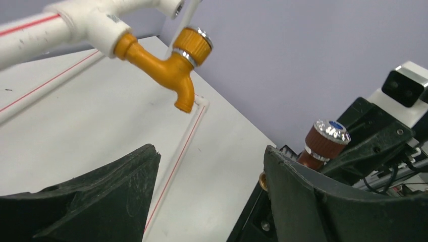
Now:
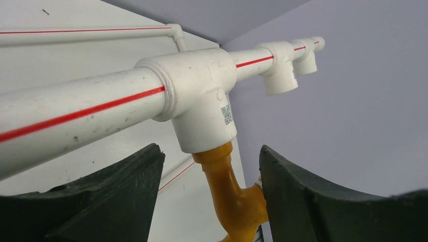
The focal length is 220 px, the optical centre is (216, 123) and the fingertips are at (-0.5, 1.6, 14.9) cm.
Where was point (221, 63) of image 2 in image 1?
out of view
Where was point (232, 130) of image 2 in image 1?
[124, 25]
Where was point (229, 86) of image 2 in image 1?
[112, 7]
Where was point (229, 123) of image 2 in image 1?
[118, 22]
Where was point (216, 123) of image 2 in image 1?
[108, 24]
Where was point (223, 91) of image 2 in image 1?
[103, 8]
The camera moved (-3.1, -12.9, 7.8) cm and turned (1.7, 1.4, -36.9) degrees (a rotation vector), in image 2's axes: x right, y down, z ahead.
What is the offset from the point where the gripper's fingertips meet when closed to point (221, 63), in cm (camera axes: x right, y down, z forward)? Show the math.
In image 1: out of view, so can't triangulate
Depth ≈ 13.4 cm
Right of the camera = (x - centre x) · depth / focal length = (221 - 216) · 13.4 / 220 = 0.3 cm
Down from the camera = (y - centre y) · depth / focal length = (63 - 123) · 13.4 / 220 = -3.7 cm
From the fingertips = (right, down, depth) - fingertips = (0.3, -3.7, 13.4) - (-0.5, 1.6, 14.9) = (0.8, -5.3, -1.5) cm
Between the fingers? no
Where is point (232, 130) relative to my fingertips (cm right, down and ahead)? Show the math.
In image 1: (124, 25)
Lens distortion: small
Without the rotation = (124, 25) rotated by (-1.7, -1.4, 36.9) degrees = (194, -5)
Parallax in y = -5 - 130 = -135 px
Pixels from centre = -5 - 123 = -128 px
Depth = (focal length · move down - pixels from centre · move ahead) / parallax = (220 · (-12.9) - (-128) · 7.8) / (-135) = (-2838 - (-998.4)) / (-135) = -1839.6 / (-135) = 13.6 cm
Right of the camera = (x - centre x) · depth / focal length = (232 - 216) · 13.6 / 220 = 1.0 cm
Down from the camera = (y - centre y) · depth / focal length = (130 - 123) · 13.6 / 220 = 0.4 cm
From the fingertips = (right, down, depth) - fingertips = (1.0, 0.4, 13.6) - (-0.5, 1.6, 14.9) = (1.5, -1.2, -1.3) cm
Between the fingers? maybe
